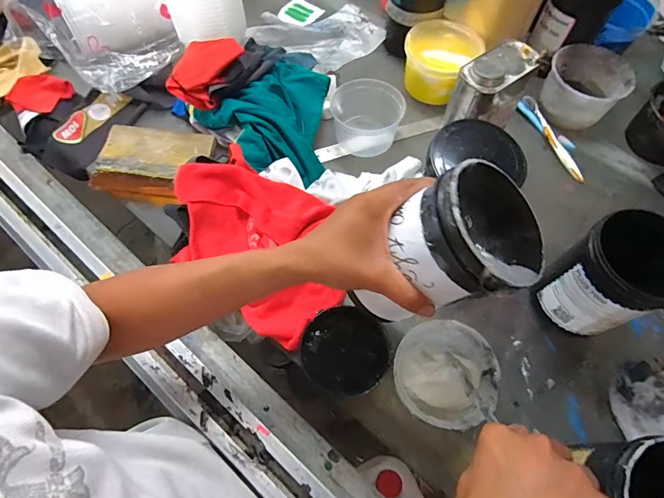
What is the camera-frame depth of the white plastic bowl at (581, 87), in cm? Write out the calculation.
Edge pixels: (542, 87), (635, 87)
Physical size across the line of sight ≈ 15.5 cm
Apparent size = 635 - 542 = 93 px
Focal length ≈ 400 px
Distance from the camera = focal length · physical size / apparent size = 400 · 15.5 / 93 = 66.7 cm
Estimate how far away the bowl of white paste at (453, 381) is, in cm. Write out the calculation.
Edge pixels: (446, 319), (446, 429)
Physical size across the line of sight ≈ 13.0 cm
Apparent size = 429 - 319 = 110 px
Distance from the camera = focal length · physical size / apparent size = 400 · 13.0 / 110 = 47.3 cm
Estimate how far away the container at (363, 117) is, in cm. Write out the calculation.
Edge pixels: (368, 78), (368, 157)
Physical size across the line of sight ≈ 12.5 cm
Apparent size = 157 - 78 = 79 px
Distance from the camera = focal length · physical size / apparent size = 400 · 12.5 / 79 = 63.3 cm
